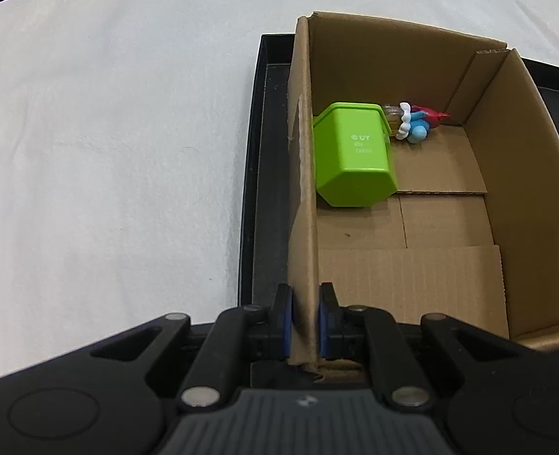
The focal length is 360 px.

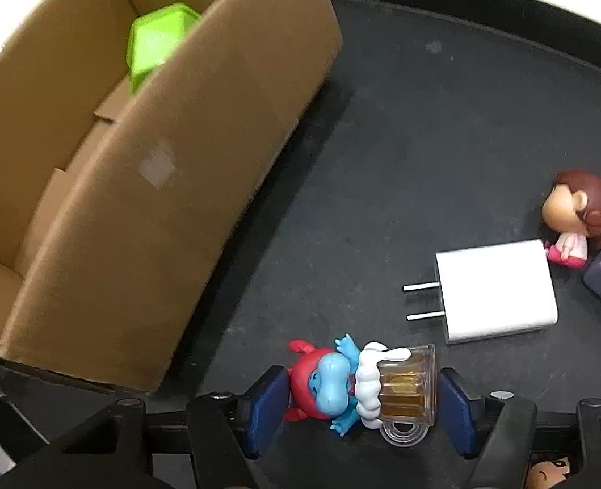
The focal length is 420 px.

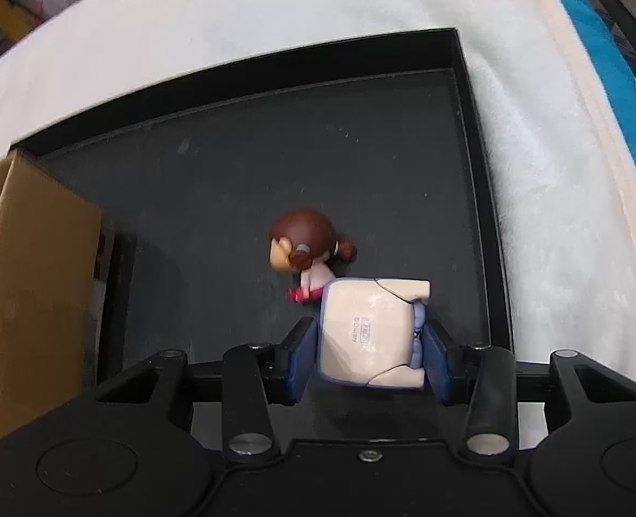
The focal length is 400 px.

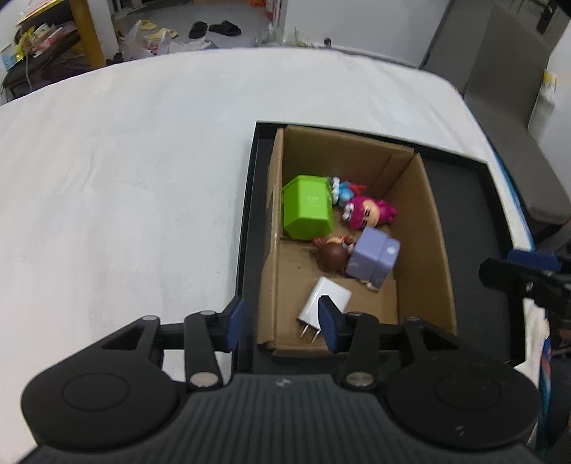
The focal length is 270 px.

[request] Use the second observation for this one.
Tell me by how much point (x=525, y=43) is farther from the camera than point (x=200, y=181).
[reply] by 6.6 cm
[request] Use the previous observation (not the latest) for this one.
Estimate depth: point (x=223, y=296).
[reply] Maybe 22.7 cm.
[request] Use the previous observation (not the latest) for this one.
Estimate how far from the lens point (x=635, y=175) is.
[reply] About 17.0 cm.
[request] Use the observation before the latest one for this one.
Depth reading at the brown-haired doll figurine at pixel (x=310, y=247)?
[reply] It's about 18.6 cm away.
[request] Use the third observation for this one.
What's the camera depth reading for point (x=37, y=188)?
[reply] Roughly 18.1 cm.
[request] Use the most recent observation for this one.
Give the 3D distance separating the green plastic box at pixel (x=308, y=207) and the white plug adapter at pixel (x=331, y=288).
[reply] Straight line: 8.1 cm.
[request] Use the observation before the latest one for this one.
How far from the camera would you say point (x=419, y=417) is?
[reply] Looks like 18.1 cm.
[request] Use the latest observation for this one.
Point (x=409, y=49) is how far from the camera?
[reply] The depth is 124.2 cm.
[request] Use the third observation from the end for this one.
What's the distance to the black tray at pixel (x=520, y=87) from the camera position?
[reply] Close to 20.7 cm.
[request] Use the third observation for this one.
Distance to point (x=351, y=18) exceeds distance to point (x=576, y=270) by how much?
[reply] Point (x=351, y=18) is 11.2 cm farther back.
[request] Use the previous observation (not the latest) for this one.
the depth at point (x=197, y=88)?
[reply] The depth is 26.1 cm.
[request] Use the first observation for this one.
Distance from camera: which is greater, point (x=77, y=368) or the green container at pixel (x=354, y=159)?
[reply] The more distant is the green container at pixel (x=354, y=159).
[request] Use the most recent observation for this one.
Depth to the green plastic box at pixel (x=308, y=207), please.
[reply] The depth is 25.8 cm.
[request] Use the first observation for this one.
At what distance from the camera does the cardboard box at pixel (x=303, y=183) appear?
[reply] Its depth is about 14.4 cm.
